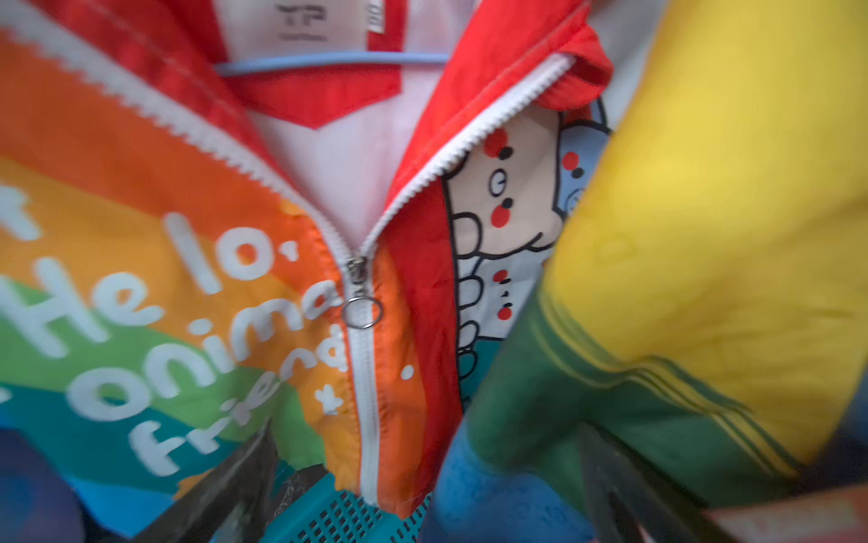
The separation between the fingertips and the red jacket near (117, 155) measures 122 mm.
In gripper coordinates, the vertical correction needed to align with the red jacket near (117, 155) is 75 mm up.
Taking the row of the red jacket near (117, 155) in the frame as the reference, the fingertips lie below it.
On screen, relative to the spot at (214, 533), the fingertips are higher.
